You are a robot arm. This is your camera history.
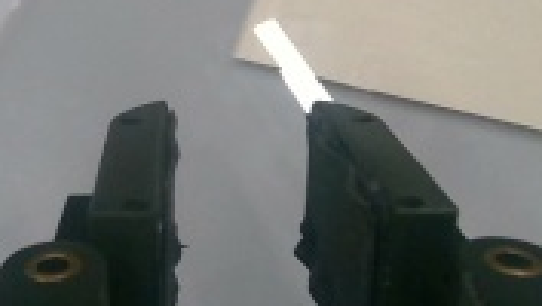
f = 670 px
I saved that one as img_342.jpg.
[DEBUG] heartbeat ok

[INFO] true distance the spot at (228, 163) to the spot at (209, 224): 0.7 inches.
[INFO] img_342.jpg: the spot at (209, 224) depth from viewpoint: 6.6 inches.
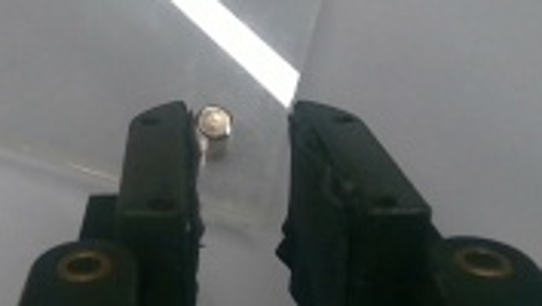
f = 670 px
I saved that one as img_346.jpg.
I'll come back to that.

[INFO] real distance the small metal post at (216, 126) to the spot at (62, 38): 1.8 inches.
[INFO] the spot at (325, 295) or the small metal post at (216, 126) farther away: The small metal post at (216, 126).
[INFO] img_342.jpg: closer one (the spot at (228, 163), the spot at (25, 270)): The spot at (25, 270).
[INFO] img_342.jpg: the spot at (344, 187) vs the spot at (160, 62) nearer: The spot at (344, 187).
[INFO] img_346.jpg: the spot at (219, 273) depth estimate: 5.8 inches.
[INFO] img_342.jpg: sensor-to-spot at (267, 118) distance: 7.2 inches.
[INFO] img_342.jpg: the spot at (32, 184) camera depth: 6.7 inches.
